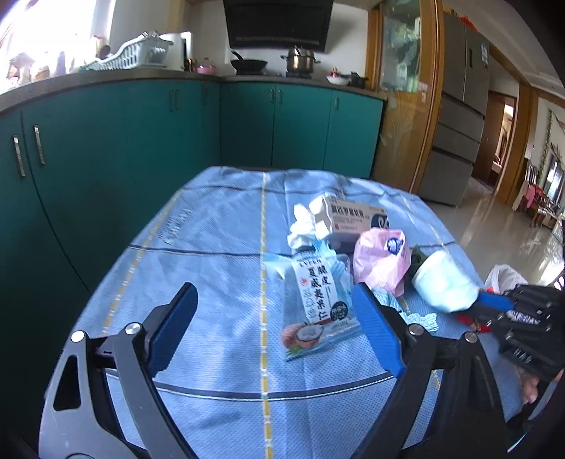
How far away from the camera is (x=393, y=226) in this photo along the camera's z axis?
1.077ft

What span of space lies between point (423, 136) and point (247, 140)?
1261mm

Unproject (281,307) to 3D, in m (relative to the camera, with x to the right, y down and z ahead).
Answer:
(0.007, 0.076, 0.198)

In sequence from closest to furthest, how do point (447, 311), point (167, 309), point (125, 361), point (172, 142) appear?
point (125, 361) → point (167, 309) → point (447, 311) → point (172, 142)

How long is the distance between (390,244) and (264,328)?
14.4 cm

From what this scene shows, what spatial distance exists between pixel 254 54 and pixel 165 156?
1.51 metres

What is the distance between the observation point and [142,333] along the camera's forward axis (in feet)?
0.21

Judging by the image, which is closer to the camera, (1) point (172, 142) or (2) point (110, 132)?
(2) point (110, 132)

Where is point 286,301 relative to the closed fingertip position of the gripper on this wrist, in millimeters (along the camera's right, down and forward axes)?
(10, 25, 37)

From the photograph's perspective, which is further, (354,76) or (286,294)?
(354,76)

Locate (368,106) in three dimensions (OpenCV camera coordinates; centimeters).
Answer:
(72.6, -93.2, 137.0)

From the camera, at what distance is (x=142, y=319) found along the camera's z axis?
167 mm

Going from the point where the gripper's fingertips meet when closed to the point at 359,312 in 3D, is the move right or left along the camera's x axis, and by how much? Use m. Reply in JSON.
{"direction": "right", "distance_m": 0.045}

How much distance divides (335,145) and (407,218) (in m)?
1.40

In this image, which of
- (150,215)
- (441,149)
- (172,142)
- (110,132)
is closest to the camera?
(110,132)

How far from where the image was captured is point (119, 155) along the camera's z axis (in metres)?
0.53

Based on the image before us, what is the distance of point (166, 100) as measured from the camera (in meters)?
0.74

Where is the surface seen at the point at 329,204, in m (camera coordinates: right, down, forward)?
(0.058, -0.023, 0.218)

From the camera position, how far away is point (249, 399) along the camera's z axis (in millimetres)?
123

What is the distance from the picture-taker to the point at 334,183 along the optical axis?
0.41 meters

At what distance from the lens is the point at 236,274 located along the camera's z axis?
0.757 feet

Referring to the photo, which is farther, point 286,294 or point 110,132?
point 110,132

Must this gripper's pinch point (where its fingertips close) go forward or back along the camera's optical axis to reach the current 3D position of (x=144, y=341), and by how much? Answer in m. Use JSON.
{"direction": "back", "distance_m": 0.068}

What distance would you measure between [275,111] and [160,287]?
5.143ft

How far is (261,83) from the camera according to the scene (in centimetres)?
134.1

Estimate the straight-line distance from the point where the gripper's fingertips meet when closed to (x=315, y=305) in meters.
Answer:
0.05

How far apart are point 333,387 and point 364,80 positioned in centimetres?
197.7
